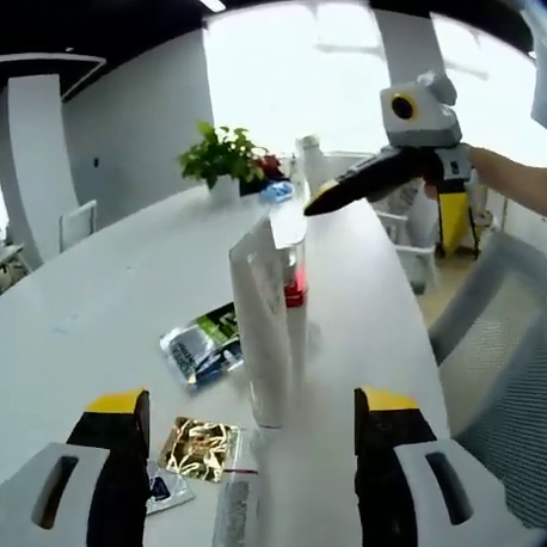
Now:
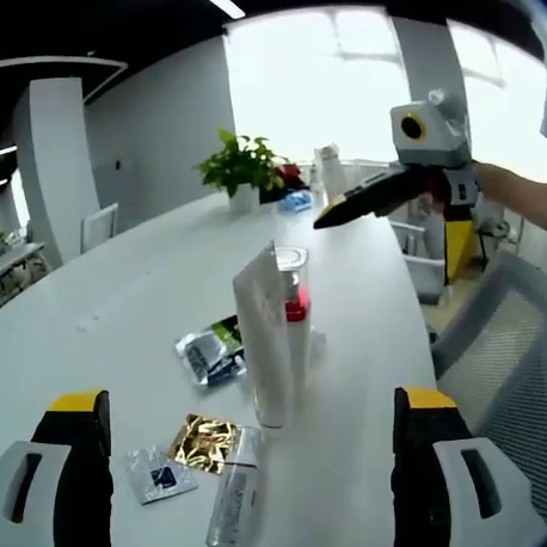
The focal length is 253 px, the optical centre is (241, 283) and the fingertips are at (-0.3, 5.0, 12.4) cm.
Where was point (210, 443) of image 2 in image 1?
[204, 448]
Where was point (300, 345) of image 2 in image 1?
[298, 335]
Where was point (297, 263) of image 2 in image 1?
[297, 239]
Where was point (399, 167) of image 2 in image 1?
[390, 151]
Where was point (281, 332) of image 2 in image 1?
[280, 319]
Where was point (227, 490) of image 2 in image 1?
[228, 500]
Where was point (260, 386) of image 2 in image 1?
[259, 381]
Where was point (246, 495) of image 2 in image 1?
[250, 505]
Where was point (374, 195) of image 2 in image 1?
[366, 179]
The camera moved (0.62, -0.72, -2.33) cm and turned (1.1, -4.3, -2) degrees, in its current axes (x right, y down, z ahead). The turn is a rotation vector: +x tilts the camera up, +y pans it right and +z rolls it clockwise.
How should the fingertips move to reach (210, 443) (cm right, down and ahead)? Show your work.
Match in image 1: (204, 448)
Lens distortion: too large to triangulate
Estimated depth ~ 21.6 cm
Right of the camera ~ -3.1 cm
Down from the camera ~ 16.0 cm
From the fingertips = (right, down, depth) - fingertips = (-3.1, 16.0, 21.6) - (-0.3, 5.0, 12.4) = (-2.8, 11.0, 9.2) cm
Between the fingers? no
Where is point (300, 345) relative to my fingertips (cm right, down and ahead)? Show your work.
Match in image 1: (298, 335)
Lens distortion: small
Without the rotation = (298, 335) rotated by (-1.1, 4.3, 2) degrees = (317, 344)
Parallax in x = 317 - 300 = 17 px
Pixels from centre = 317 - 241 = 76 px
Depth = (focal length * move right - pixels from centre * move ahead) / parallax = (253 * 0.62 - 76 * (-2.33)) / 17 = (156.86 - (-177.08)) / 17 = 333.94 / 17 = 19.6 cm
Right of the camera ~ 4.7 cm
Down from the camera ~ 5.0 cm
From the fingertips = (right, down, depth) - fingertips = (4.7, 5.0, 19.6) - (-0.3, 5.0, 12.4) = (5.0, 0.0, 7.2) cm
Between the fingers? no
